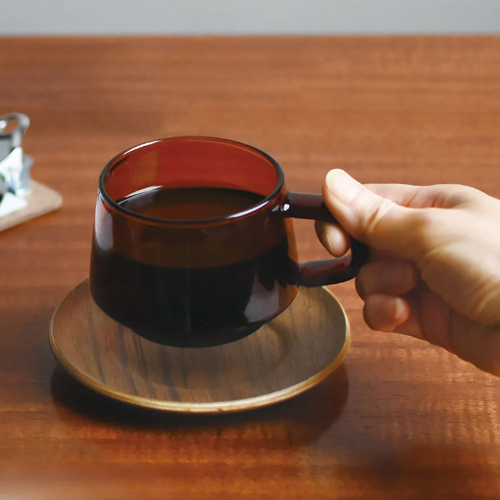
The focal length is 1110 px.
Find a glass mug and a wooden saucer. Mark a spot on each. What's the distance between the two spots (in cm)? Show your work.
Glass mug: pixel (202, 242), depth ≈ 45.2 cm
Wooden saucer: pixel (202, 367), depth ≈ 49.7 cm
Offset across the image ≈ 5.6 cm
Depth offset = 49.7 - 45.2 = 4.5 cm
Distance = √(offset across the image² + depth offset²) = √(5.6² + 4.5²) = 7.2 cm
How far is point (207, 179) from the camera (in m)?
0.514
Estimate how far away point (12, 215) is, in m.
0.631
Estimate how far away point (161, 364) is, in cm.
49.8
